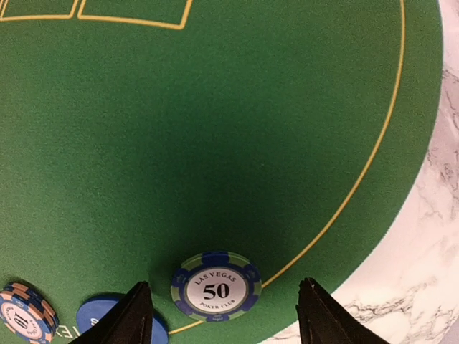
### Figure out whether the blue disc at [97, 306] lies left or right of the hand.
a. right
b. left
b. left

